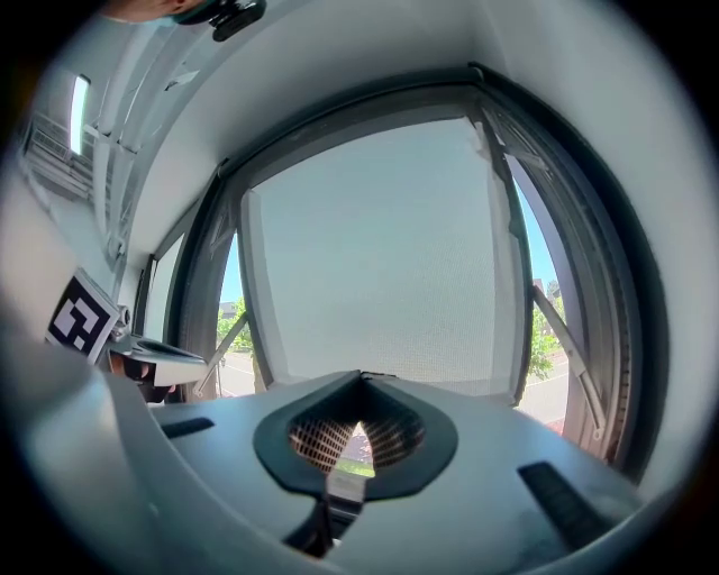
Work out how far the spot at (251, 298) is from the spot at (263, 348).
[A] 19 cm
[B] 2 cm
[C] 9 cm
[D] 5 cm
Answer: [A]
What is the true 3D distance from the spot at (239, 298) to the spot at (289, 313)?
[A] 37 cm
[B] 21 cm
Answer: [B]
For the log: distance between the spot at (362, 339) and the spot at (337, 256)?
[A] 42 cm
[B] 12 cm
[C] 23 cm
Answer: [C]
